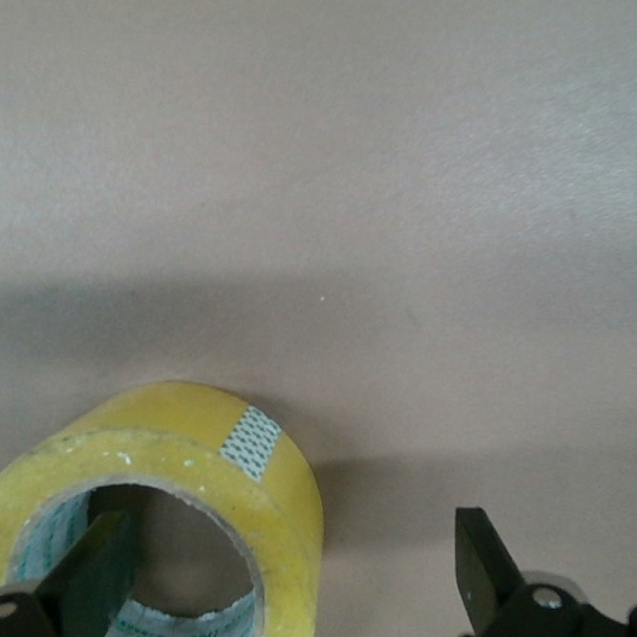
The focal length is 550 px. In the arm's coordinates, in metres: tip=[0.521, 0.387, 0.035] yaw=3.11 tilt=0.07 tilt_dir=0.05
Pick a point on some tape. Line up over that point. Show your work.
Tape: at (192, 441)
Going straight down, the gripper lands at: (294, 519)
Error right in the image ≈ -0.028 m
Error up in the image ≈ 0.026 m
Image right, in the arm's axes = (cos(yaw), sin(yaw)) = (cos(3.11), sin(3.11)) = (-1.000, 0.032)
Image up, in the arm's axes = (-sin(yaw), cos(yaw)) = (-0.032, -1.000)
Move = error right · image right + error up · image up = -0.028 · (-1.000, 0.032) + 0.026 · (-0.032, -1.000) = (0.027, -0.027) m
Goal = tip + move = (0.521, 0.387) + (0.027, -0.027) = (0.548, 0.360) m
Length of the move = √(0.027² + (-0.027)²) = 0.038 m
Lined up to begin with (within 0.02 m)? 0.038 ≥ 0.02, so no
